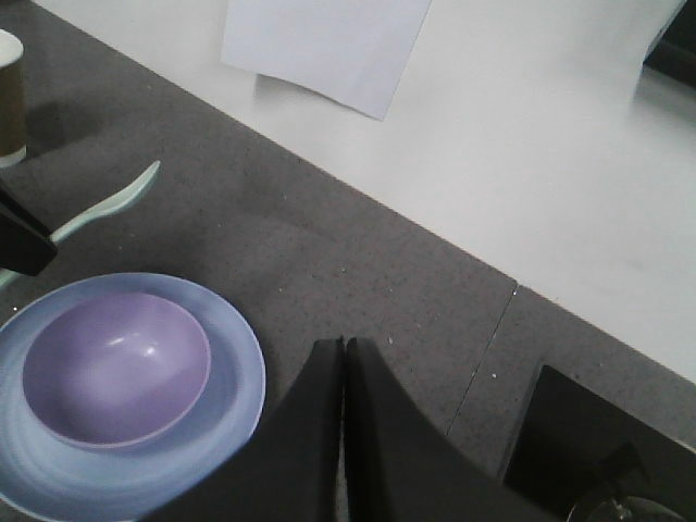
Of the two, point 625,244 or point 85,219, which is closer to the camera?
point 85,219

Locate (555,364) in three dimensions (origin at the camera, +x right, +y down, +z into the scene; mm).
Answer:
(221, 132, 592)

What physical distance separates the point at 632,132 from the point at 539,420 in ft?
0.958

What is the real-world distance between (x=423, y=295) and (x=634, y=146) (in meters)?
0.262

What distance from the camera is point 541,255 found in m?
0.641

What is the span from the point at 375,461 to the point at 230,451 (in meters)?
0.384

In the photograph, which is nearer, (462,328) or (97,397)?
(97,397)

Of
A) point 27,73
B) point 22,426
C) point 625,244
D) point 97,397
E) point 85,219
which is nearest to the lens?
point 85,219

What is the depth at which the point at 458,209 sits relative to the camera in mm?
666

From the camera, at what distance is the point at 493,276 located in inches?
26.47

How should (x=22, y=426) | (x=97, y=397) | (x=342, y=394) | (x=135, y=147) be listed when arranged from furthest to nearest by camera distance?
(x=135, y=147) → (x=97, y=397) → (x=22, y=426) → (x=342, y=394)

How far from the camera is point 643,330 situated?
2.047 feet

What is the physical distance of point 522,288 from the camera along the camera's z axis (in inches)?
26.34

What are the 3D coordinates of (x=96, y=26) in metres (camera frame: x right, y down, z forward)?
(-0.385, -0.328, 0.818)

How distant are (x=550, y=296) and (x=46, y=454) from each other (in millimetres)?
545

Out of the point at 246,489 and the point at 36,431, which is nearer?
the point at 246,489

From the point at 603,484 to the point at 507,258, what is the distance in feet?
0.880

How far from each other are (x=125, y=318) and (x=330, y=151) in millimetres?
348

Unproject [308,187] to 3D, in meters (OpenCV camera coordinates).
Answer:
(-0.057, -0.074, 0.709)

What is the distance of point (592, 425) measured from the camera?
0.538 m

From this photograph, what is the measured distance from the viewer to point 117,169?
64.2cm

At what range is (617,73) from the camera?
0.505 meters

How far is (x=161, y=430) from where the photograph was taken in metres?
0.399
